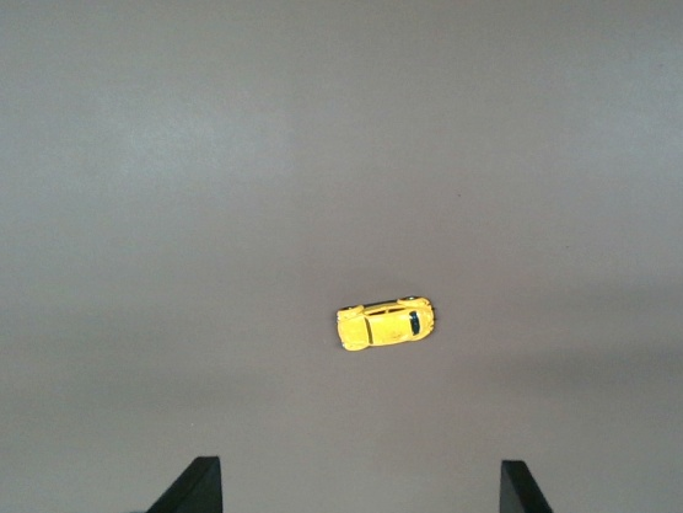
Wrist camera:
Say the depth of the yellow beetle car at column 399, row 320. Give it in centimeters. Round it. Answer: 49 centimeters.
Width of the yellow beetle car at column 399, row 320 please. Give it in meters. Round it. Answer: 0.04 meters.
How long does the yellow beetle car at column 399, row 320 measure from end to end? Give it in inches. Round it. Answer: 4 inches.
